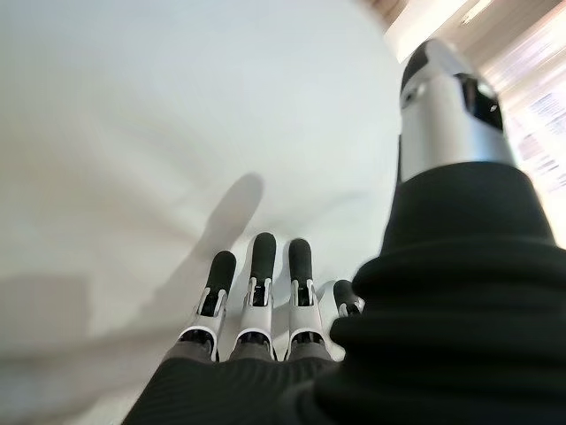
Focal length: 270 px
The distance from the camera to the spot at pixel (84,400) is 146mm.
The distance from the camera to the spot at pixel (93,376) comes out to 148mm.
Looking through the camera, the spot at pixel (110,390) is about 150mm away.
